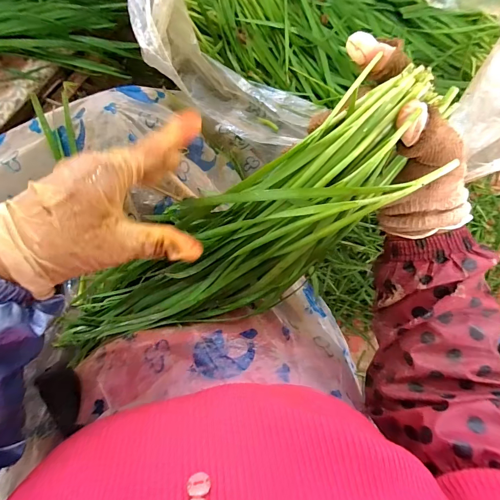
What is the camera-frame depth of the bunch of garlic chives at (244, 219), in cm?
28.0
